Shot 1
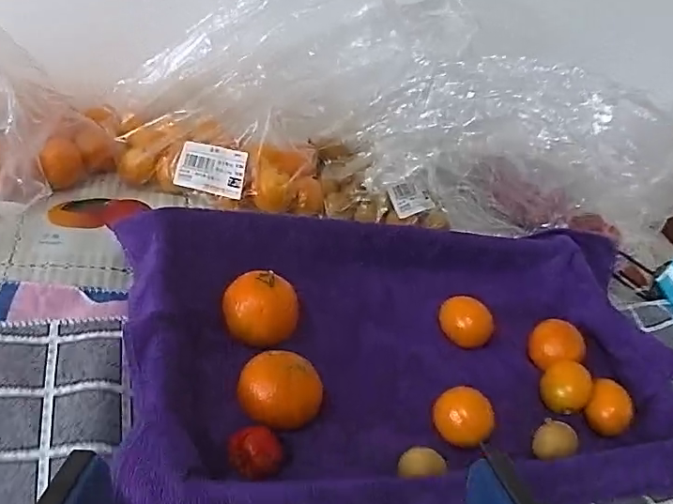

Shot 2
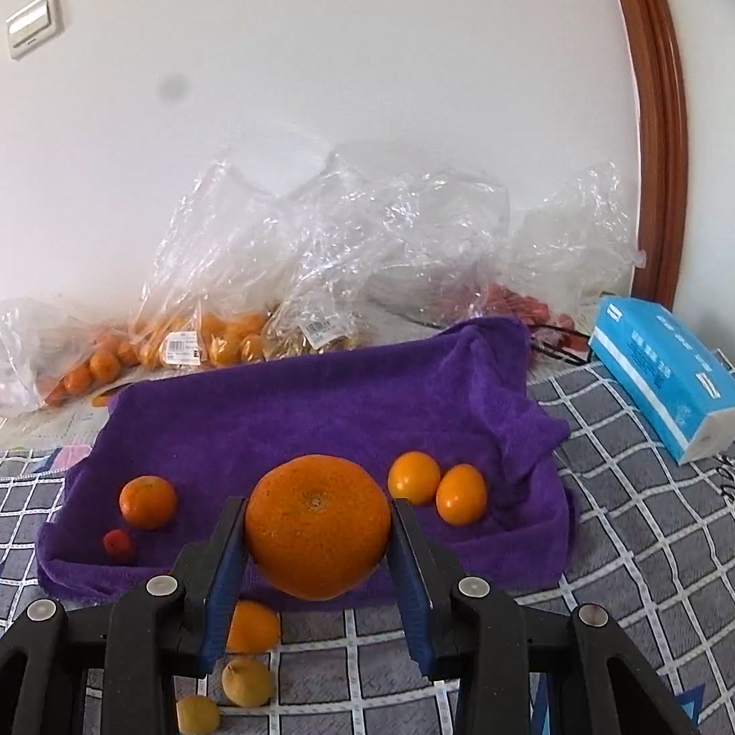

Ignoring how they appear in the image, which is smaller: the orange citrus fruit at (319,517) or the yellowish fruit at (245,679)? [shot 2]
the yellowish fruit
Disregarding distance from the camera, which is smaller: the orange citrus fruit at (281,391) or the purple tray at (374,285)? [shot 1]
the orange citrus fruit
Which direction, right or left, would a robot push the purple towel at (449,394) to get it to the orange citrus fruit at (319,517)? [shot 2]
left
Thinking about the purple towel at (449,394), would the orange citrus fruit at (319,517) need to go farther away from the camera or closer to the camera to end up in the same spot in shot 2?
farther
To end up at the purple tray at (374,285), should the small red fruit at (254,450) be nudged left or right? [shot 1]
right
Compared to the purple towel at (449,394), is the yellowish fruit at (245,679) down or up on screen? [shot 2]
down
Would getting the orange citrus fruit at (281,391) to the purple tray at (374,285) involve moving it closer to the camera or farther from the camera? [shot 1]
farther
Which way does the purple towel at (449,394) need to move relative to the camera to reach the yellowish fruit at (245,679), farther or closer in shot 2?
closer
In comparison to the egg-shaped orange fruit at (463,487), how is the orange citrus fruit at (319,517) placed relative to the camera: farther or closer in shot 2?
closer
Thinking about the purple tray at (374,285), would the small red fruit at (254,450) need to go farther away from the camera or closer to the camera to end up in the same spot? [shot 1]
farther
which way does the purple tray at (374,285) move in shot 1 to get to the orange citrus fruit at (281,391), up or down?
down
